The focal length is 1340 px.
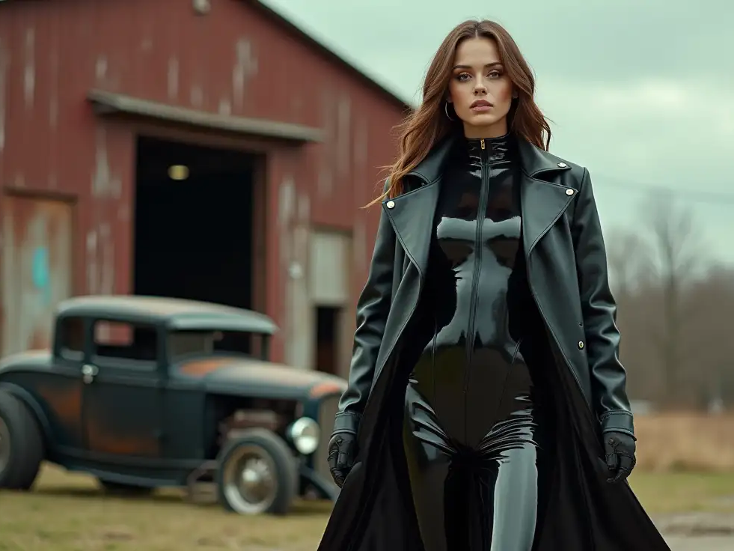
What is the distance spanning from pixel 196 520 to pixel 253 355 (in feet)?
8.68

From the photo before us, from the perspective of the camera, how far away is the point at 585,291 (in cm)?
400

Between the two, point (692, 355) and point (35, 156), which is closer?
point (35, 156)

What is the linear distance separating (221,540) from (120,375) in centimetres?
331

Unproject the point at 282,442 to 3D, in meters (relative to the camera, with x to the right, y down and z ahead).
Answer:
(-0.67, 1.33, 10.74)

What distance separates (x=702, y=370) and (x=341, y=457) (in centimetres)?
5065

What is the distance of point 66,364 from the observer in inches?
466

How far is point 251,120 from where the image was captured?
2215 centimetres

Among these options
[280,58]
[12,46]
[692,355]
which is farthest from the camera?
[692,355]

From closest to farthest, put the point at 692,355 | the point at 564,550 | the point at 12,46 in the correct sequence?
the point at 564,550, the point at 12,46, the point at 692,355

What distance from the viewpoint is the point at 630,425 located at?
3.92 meters

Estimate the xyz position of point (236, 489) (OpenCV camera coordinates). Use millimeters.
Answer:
(-1034, 1694, 10666)

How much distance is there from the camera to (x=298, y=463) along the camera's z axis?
11.0 m

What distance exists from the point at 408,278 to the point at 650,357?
52.4m

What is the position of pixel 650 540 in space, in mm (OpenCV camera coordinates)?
(835, 782, 3937)

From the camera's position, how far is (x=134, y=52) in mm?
20725

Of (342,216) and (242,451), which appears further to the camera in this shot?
(342,216)

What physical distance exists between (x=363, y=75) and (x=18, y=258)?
7657mm

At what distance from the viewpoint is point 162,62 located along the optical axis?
21.1 metres

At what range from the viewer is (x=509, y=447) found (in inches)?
152

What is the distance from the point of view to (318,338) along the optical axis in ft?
83.9

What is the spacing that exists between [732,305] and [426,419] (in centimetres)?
4950

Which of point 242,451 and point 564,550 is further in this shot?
point 242,451
